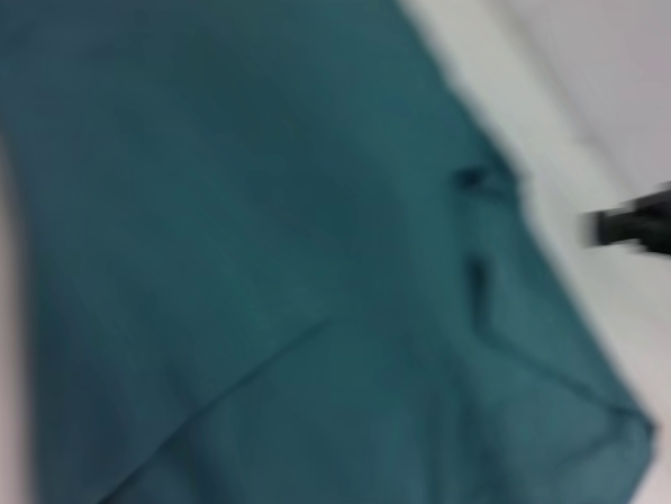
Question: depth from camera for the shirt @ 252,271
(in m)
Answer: It's 0.346 metres away.

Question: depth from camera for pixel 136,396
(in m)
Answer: It's 0.260 metres away.

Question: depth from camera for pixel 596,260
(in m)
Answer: It's 0.723 metres away.

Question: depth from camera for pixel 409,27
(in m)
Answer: It's 0.750 metres away.

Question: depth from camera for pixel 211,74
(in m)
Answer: It's 0.432 metres away.

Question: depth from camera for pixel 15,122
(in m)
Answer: It's 0.300 metres away.

